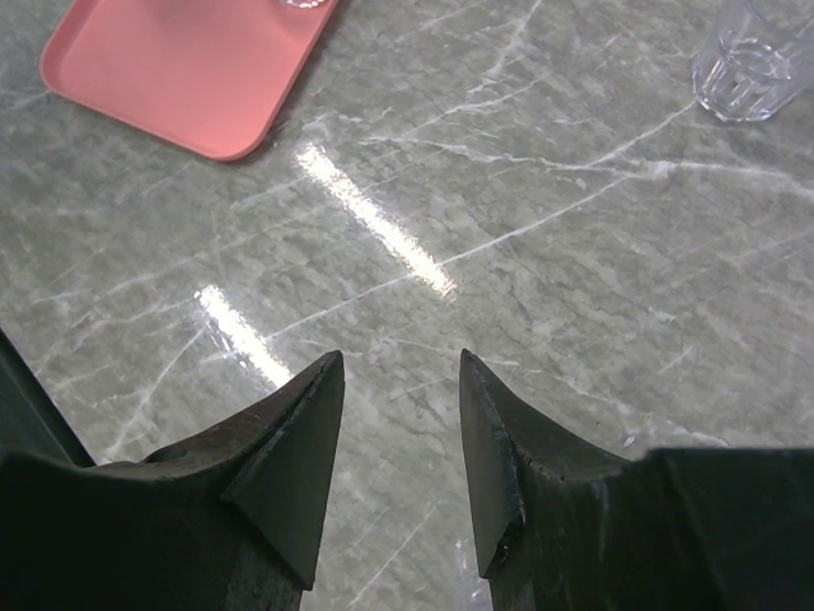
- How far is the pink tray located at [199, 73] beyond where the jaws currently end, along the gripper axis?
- The approach-axis offset between the TCP and the pink tray is 12.6 in.
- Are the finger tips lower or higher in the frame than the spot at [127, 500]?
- In the frame, the finger tips appear higher than the spot at [127, 500].
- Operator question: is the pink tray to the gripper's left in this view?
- Yes
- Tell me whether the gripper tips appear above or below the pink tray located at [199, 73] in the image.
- The gripper tips appear below the pink tray located at [199, 73] in the image.
